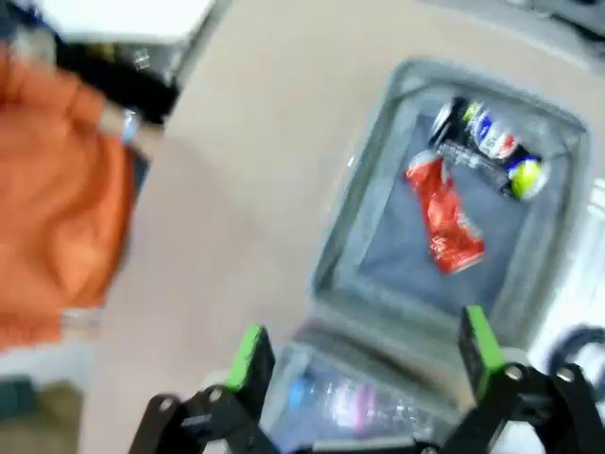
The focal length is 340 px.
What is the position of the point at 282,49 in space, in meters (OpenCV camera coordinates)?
(-0.029, -0.262, 0.446)

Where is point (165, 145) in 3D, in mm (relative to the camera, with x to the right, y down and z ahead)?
(-217, -138, 504)

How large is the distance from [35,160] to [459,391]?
69.1 cm

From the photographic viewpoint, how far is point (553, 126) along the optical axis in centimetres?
29.4

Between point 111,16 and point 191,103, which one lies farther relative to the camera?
point 111,16

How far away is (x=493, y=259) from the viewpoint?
0.338 m

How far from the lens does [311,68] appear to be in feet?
1.406

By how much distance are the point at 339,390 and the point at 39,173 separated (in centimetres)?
54.2

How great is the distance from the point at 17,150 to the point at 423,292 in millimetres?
630

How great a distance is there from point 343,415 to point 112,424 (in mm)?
480

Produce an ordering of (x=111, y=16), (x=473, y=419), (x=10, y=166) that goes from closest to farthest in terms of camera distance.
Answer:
(x=473, y=419)
(x=10, y=166)
(x=111, y=16)

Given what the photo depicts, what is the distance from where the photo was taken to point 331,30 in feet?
1.387

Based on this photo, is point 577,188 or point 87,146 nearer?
point 577,188

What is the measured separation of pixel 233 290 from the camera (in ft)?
1.456

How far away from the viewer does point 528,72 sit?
32.9 cm

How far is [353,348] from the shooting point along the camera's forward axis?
13.36 inches

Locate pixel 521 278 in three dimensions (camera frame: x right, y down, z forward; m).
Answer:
(0.241, 0.051, 0.323)

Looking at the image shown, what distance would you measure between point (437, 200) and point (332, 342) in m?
0.180

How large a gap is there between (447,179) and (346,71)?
19.7 centimetres

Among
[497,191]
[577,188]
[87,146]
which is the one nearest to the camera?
[577,188]

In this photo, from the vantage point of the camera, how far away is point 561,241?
10.70 inches

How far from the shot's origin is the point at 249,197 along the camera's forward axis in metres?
0.445

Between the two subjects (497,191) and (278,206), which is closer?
(497,191)
